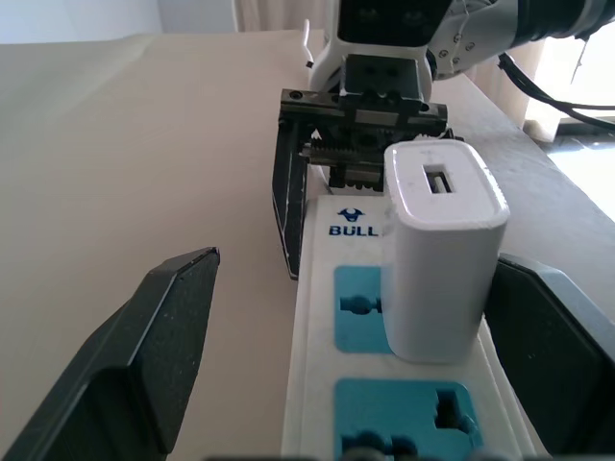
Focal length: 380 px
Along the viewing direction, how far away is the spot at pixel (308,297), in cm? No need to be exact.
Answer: Approximately 12cm.
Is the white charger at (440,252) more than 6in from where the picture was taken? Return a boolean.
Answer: False
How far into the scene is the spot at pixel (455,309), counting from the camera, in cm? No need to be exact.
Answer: Approximately 9cm.
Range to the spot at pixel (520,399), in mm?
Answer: Approximately 79mm.
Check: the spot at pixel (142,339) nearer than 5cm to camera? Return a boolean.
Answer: False
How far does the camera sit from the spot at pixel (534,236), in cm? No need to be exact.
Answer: Approximately 20cm.
